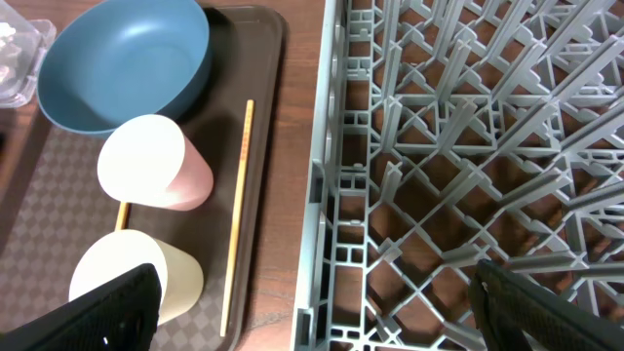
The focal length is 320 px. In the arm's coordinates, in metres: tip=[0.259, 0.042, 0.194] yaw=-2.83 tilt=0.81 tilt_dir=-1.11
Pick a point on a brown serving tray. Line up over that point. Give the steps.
Brown serving tray: pixel (63, 218)
Going straight down, the gripper lands at: (343, 294)
Offset right in the picture ≈ -0.305 m
Offset up in the picture ≈ 0.075 m
Picture right, in the arm's axes = (cos(yaw), sin(yaw)) = (cos(-2.83), sin(-2.83)) = (-0.952, -0.307)
Picture up, in the arm's axes = (-sin(yaw), cos(yaw)) = (0.307, -0.952)
Move = offset right * picture right + offset up * picture up = -0.305 * (-0.952, -0.307) + 0.075 * (0.307, -0.952) = (0.313, 0.022) m
Target = tip + move = (0.259, 0.042) + (0.313, 0.022) = (0.572, 0.064) m
Length of the move = sqrt(0.313^2 + 0.022^2) = 0.314 m
Lined up already (within 0.02 m)? 0.314 >= 0.02, so no
